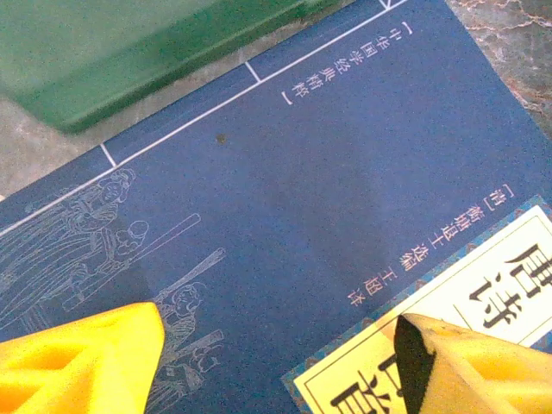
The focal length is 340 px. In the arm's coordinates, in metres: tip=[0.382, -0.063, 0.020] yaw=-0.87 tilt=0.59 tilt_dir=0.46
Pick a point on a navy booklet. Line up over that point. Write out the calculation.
Navy booklet: at (285, 198)
Going straight down, the gripper lands at: (272, 327)
Gap right in the picture ≈ 0.005 m
Gap up in the picture ≈ 0.039 m
Picture right, in the arm's axes = (cos(yaw), sin(yaw)) = (cos(-0.87), sin(-0.87)) = (0.645, -0.764)
Picture up, in the arm's axes = (-sin(yaw), cos(yaw)) = (0.764, 0.645)
Move = gap right * picture right + gap up * picture up = 0.005 * (0.645, -0.764) + 0.039 * (0.764, 0.645) = (0.033, 0.021) m
Goal = tip + move = (0.382, -0.063) + (0.033, 0.021) = (0.415, -0.042) m
Length of the move = sqrt(0.033^2 + 0.021^2) = 0.039 m
Lined up to begin with (within 0.02 m)? 0.039 >= 0.02, so no
